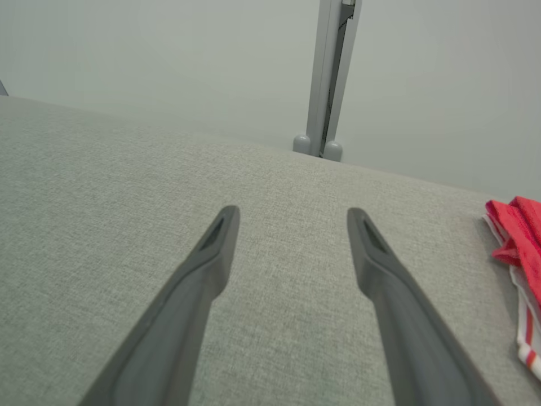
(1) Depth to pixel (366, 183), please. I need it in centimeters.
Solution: 27.2
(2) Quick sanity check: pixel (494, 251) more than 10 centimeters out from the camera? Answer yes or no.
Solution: Yes
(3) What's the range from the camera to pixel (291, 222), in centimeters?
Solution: 21.6
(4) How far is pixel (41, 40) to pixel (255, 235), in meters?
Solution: 0.846
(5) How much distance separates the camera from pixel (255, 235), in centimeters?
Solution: 20.3
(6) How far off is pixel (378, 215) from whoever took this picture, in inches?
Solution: 9.0
